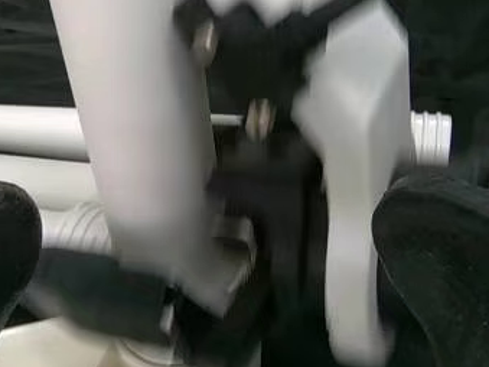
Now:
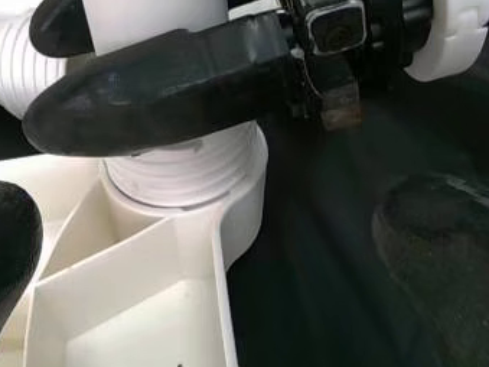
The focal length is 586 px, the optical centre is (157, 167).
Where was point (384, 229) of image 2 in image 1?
on the gripper
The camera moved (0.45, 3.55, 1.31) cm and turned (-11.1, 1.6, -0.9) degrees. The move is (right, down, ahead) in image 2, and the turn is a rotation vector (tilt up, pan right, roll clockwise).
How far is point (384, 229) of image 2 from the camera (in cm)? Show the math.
Same point in image 1: it moves with the camera, so can't triangulate
Estimated depth ≈ 9.9 cm
